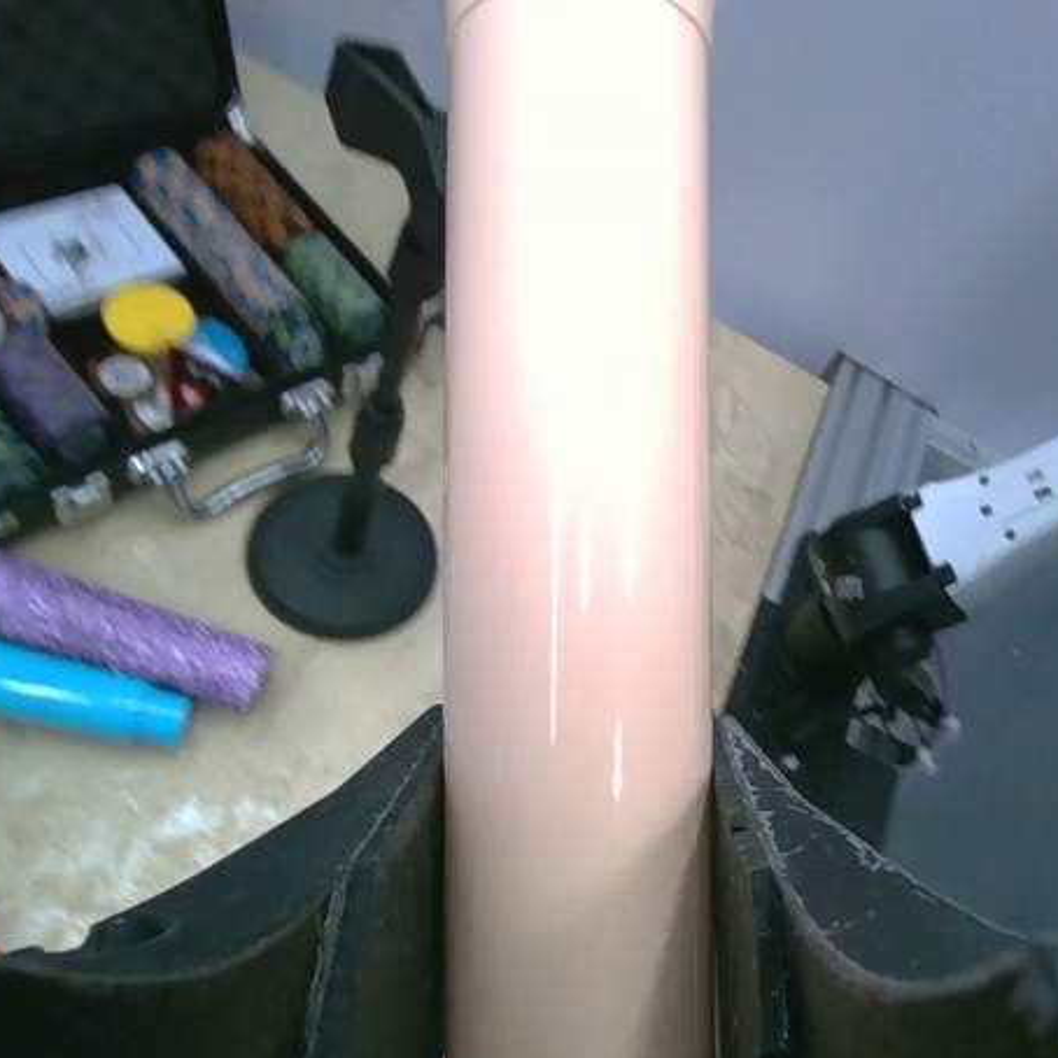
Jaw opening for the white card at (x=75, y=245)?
Close to 8.7 cm.
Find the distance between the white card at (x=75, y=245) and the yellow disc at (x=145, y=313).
Straight line: 6.1 cm.
